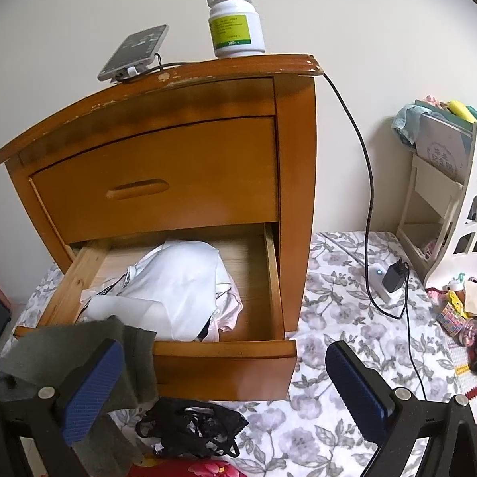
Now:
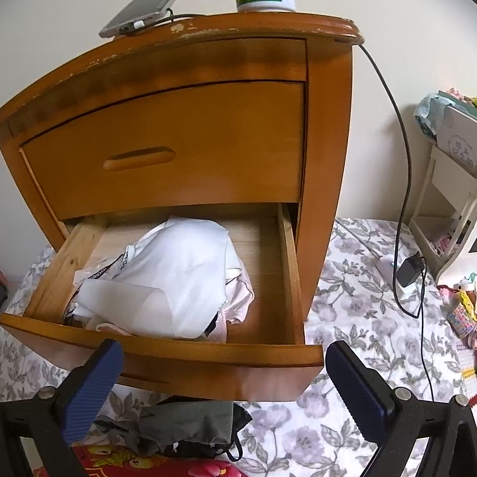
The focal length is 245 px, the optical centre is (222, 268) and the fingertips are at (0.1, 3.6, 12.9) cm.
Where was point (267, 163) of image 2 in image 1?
[248, 189]
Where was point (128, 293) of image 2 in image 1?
[131, 306]
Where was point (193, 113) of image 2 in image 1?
[182, 149]
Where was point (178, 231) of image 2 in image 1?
[174, 252]
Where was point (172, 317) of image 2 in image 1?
[170, 324]
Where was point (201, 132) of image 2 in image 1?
[190, 165]
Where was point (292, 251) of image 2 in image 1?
[274, 264]
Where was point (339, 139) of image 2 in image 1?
[309, 163]
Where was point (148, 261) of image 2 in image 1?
[148, 279]
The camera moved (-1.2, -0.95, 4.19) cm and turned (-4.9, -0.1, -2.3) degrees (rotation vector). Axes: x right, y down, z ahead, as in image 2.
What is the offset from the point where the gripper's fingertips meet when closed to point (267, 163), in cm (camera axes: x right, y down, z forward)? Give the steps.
Same point in image 1: (248, 189)
Lens distortion: too large to triangulate
Estimated depth ≈ 25.1 cm
Right of the camera ≈ 5.0 cm
Down from the camera ≈ -11.7 cm
From the fingertips = (right, down, depth) - fingertips = (5.0, -11.7, 25.1) - (0.1, 3.6, 12.9) = (4.9, -15.3, 12.2) cm
Would the fingertips close on that exact spot? no
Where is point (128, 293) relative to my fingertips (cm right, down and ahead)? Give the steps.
Same point in image 1: (131, 306)
Lens distortion: too large to triangulate
Estimated depth ≈ 24.2 cm
Right of the camera ≈ -9.8 cm
Down from the camera ≈ 2.6 cm
From the fingertips = (right, down, depth) - fingertips = (-9.8, 2.6, 24.2) - (0.1, 3.6, 12.9) = (-9.9, -1.0, 11.3) cm
Would the fingertips close on that exact spot? no
